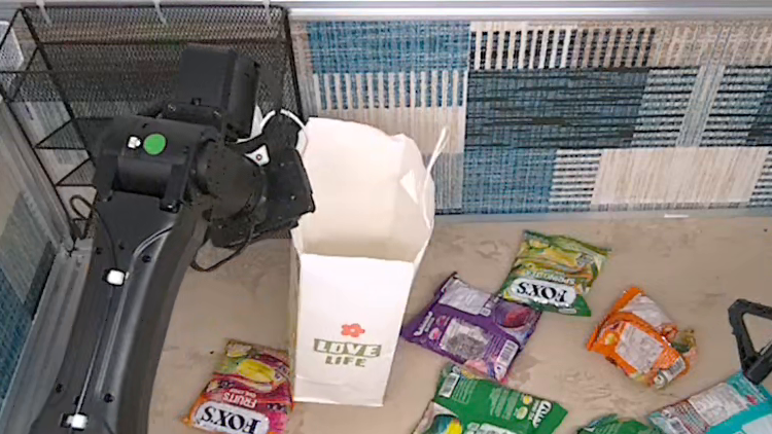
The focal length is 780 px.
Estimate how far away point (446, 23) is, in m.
1.026
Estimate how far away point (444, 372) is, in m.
1.040
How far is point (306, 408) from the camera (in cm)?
101.3
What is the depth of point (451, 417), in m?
0.989
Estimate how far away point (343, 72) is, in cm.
108.0
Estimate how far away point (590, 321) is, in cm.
110.4
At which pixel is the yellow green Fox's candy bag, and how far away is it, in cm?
(549, 272), 112.7 cm
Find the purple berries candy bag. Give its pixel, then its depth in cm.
(478, 328), 107.2 cm
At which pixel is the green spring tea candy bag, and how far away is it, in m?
(479, 423), 0.970 m
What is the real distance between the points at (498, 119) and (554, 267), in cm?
23.4
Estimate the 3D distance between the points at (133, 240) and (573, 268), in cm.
74.7
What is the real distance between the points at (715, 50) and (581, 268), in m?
0.349
